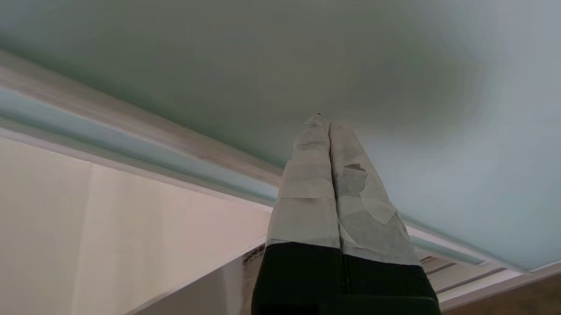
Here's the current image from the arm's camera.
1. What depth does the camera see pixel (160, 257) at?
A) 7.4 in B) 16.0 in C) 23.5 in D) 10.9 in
C
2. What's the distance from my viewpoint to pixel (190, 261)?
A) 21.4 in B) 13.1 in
A
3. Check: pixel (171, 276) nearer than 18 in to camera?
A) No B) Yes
A
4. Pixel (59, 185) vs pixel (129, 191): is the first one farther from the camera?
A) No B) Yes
B
